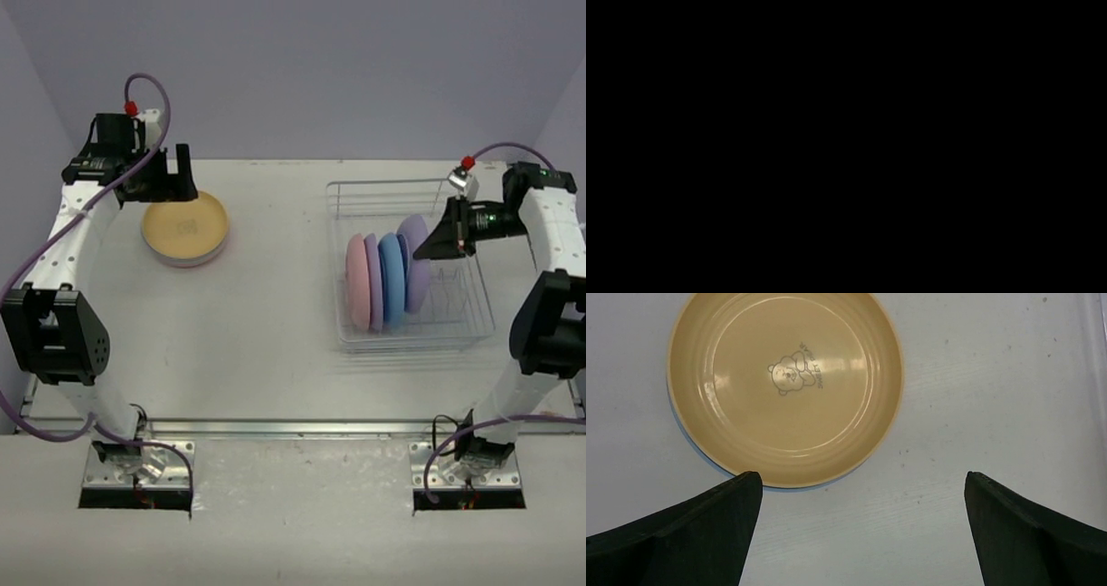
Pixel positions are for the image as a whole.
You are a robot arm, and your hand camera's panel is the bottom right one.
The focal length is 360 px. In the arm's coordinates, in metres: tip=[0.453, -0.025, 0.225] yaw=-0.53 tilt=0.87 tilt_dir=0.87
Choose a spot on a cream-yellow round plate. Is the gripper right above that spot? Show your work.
Cream-yellow round plate: pixel (784, 370)
Where the gripper would land: (831, 452)
Error right in the picture: about -0.042 m
Error up in the picture: about 0.076 m
Picture right, in the arm's axes = (cos(yaw), sin(yaw)) = (cos(-0.53), sin(-0.53)) = (0.863, -0.506)
Picture up, in the arm's axes = (-sin(yaw), cos(yaw)) = (0.506, 0.863)
Move = error right * picture right + error up * picture up = -0.042 * (0.863, -0.506) + 0.076 * (0.506, 0.863) = (0.002, 0.087) m
Goal = tip + move = (0.453, -0.025) + (0.002, 0.087) = (0.455, 0.062) m
Distance to move = sqrt(0.002^2 + 0.087^2) = 0.087 m
Lined up (within 0.02 m)? 0.087 >= 0.02, so no
